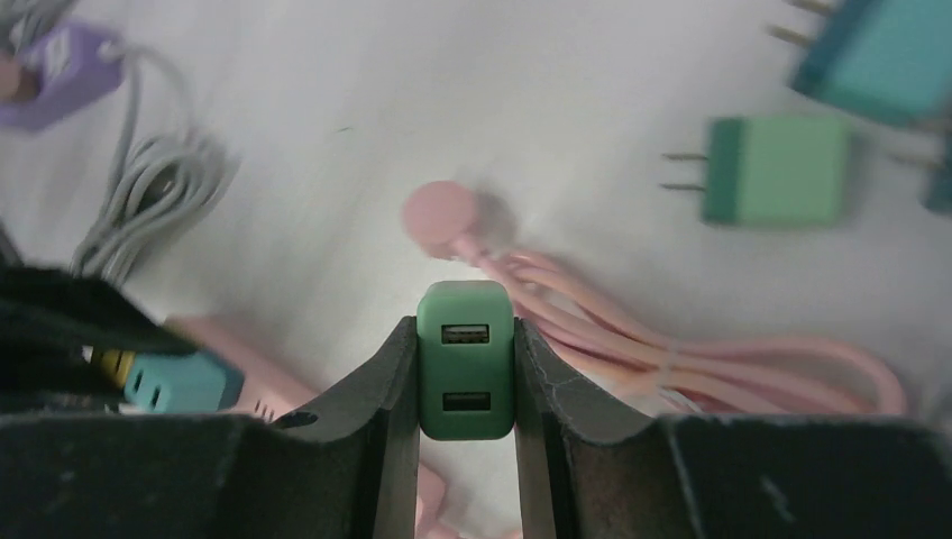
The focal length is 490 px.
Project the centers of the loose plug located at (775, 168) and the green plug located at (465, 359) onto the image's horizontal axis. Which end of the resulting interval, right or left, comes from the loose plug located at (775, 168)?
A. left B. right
B
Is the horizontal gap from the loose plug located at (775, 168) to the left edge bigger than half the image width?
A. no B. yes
B
